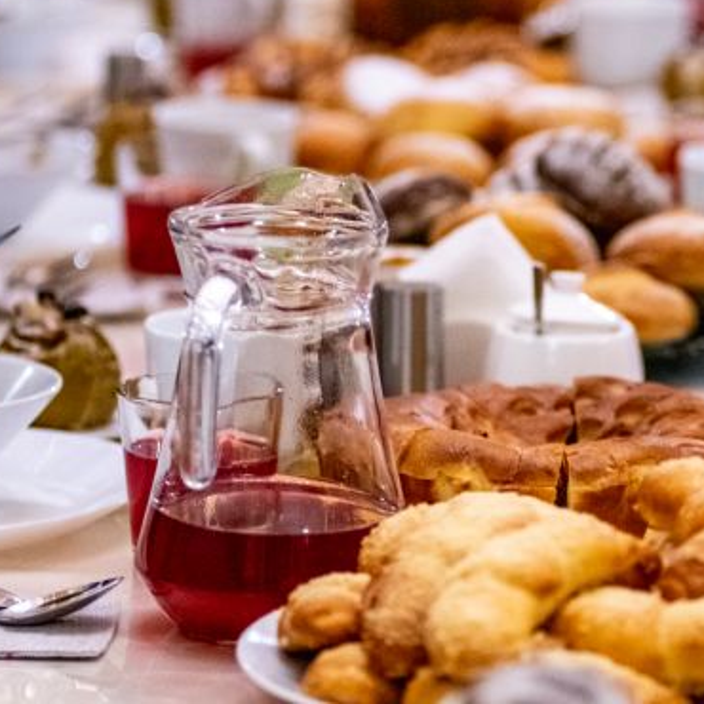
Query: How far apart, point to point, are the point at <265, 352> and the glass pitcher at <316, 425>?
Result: 0.04 m
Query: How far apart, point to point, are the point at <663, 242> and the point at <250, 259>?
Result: 0.63 m
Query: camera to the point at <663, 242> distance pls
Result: 2.03 m
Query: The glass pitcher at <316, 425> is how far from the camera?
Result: 1.46 m
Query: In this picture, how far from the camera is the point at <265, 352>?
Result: 1.46 m
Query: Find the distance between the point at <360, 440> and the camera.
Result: 1.47 m
